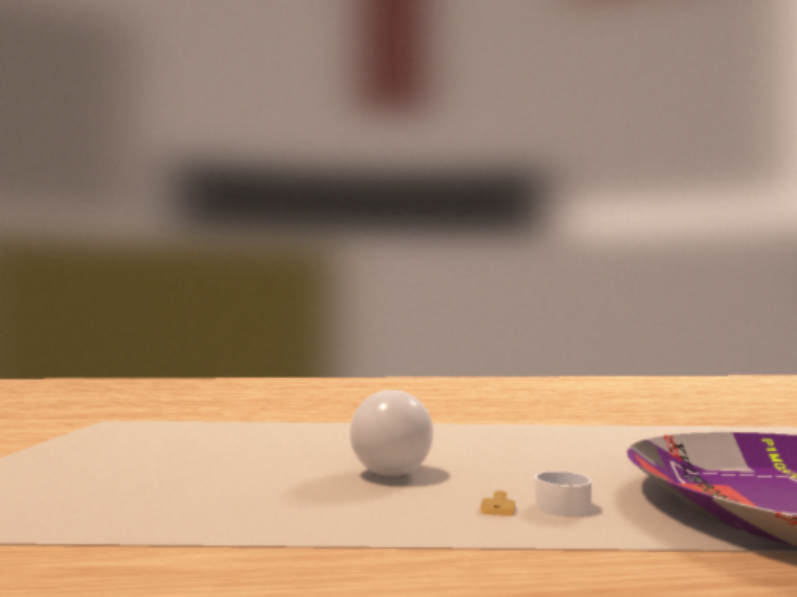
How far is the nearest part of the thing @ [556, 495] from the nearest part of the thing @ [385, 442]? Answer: roughly 74mm
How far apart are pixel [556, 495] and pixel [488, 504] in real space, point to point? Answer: roughly 37mm
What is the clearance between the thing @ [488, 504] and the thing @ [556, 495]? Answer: roughly 12mm
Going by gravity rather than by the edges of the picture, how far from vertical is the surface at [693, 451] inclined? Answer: roughly 54°
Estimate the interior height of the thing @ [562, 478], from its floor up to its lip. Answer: roughly 12mm
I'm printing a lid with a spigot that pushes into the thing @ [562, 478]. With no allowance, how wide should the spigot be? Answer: roughly 29mm
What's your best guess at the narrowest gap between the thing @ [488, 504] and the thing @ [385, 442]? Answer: roughly 53mm
